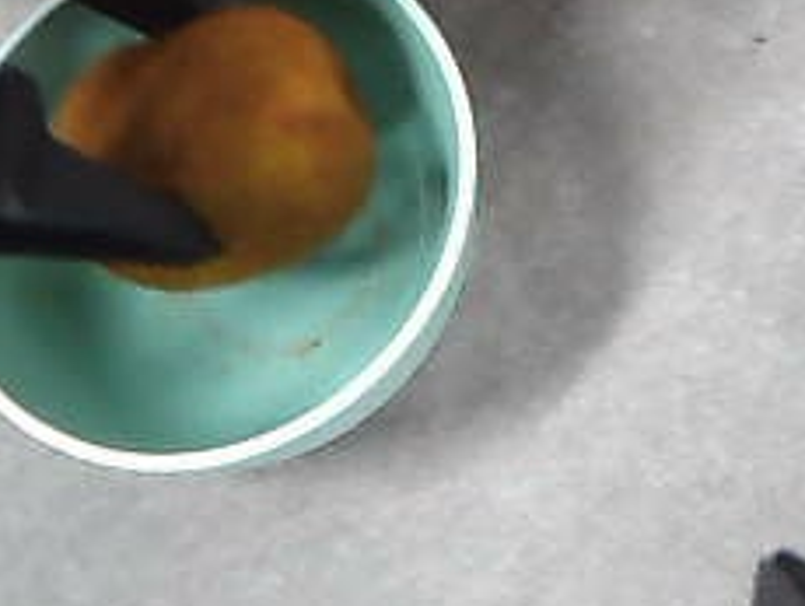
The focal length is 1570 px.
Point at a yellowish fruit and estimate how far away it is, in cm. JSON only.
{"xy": [239, 148], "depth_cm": 30.1}
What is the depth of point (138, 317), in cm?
36.2
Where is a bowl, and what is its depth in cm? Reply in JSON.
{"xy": [404, 334], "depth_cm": 29.0}
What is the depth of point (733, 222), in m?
0.341
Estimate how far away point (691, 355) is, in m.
0.334
